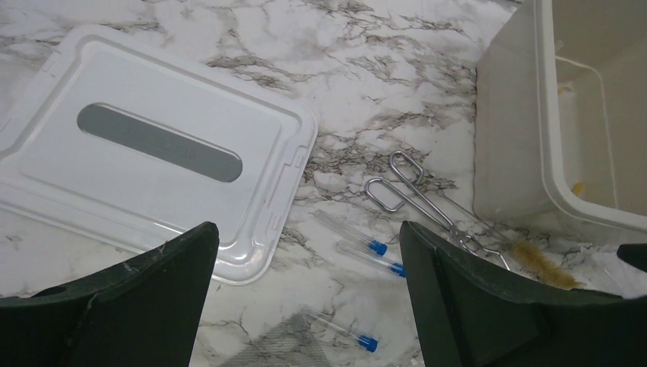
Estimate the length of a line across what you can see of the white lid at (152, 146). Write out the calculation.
True span: about 21.3 cm
Opposite edges: (116, 245), (184, 59)
Apparent span = sqrt((184 - 116)^2 + (245 - 59)^2) = 198 px
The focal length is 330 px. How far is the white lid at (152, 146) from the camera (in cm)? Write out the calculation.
Depth = focal length * true span / apparent span = 330 * 21.3 / 198 = 35.5 cm
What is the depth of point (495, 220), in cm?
40.1
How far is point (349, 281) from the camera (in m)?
0.355
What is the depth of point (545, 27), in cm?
32.0
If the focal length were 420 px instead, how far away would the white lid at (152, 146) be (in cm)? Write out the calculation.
Depth = focal length * true span / apparent span = 420 * 21.3 / 198 = 45.2 cm
